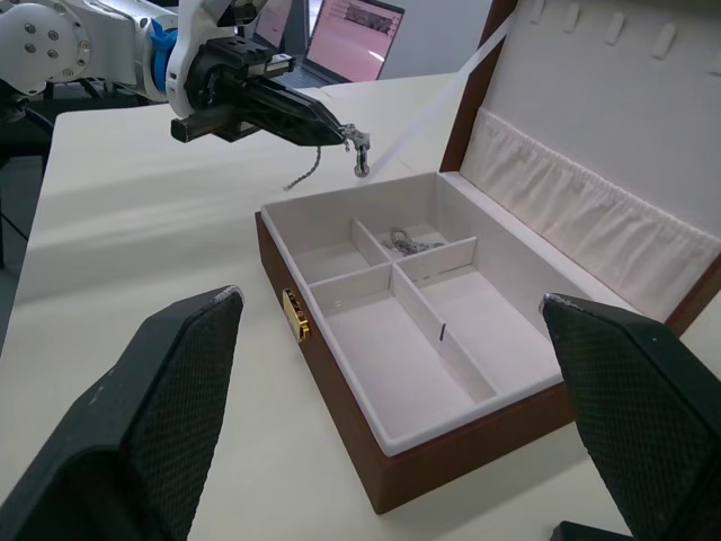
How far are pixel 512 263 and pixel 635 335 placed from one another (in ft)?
0.885

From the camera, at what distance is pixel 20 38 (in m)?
0.276

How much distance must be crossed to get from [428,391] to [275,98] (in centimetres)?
21.3

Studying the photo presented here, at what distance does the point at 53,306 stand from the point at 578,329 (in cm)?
35.8

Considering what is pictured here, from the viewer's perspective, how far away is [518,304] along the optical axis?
0.328m

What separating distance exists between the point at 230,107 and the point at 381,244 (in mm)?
162

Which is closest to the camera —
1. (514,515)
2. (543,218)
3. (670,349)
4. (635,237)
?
(670,349)

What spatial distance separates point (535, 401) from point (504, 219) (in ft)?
0.559

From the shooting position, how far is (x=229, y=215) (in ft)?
1.392

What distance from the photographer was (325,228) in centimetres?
36.4

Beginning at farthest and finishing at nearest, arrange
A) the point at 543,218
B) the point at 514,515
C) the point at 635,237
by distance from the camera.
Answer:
the point at 543,218, the point at 635,237, the point at 514,515

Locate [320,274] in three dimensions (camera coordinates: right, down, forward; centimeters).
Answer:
(-3.0, 0.3, 35.3)

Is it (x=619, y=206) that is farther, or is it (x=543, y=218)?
(x=543, y=218)

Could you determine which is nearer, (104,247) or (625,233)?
(625,233)

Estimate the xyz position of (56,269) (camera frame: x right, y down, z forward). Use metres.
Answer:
(-0.245, -0.001, 0.355)

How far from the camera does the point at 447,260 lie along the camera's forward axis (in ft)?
1.150

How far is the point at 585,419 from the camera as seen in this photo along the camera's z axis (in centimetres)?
8.7

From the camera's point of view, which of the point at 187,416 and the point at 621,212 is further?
the point at 621,212

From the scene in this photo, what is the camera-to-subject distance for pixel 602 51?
282 mm

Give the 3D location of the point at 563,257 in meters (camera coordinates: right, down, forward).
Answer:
(0.147, -0.010, 0.314)

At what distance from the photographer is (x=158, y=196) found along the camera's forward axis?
0.448 m

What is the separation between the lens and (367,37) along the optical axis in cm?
111.6

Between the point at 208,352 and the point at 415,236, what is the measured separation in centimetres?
32.9
